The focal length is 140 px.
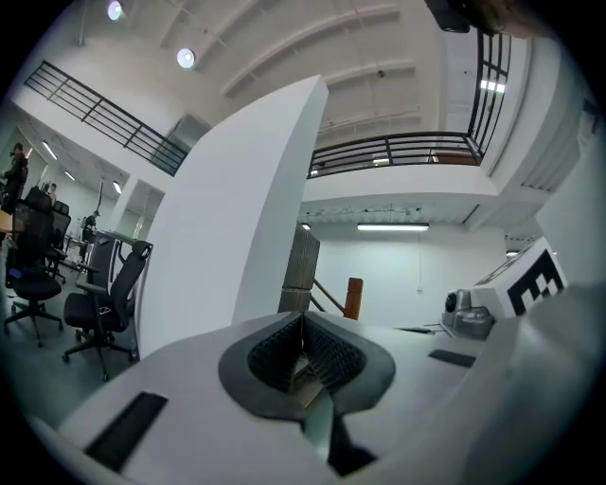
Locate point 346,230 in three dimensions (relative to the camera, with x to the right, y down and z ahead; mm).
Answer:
(1000, -280, 3107)

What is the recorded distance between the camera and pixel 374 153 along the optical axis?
6.640 feet

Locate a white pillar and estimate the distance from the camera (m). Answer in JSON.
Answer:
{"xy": [237, 218], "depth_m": 0.254}

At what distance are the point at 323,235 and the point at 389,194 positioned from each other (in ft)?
6.322

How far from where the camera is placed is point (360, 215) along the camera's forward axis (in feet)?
8.760

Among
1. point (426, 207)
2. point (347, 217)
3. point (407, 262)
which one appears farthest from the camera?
point (347, 217)

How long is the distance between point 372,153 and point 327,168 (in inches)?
32.62

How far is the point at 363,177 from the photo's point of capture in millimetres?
1827

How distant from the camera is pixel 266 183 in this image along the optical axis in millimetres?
245

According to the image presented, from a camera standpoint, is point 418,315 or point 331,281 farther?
point 331,281

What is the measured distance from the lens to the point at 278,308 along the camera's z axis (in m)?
0.255

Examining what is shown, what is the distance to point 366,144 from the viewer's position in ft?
7.394

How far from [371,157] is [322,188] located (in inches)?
41.41

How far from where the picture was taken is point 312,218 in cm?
326.9

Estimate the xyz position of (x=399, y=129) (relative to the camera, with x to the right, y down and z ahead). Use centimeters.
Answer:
(301.3, -351.5, 320.8)

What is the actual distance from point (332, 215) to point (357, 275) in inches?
52.09

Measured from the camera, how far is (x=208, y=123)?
132.22 inches

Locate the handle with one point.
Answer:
[320, 422]

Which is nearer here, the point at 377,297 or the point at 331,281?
the point at 377,297
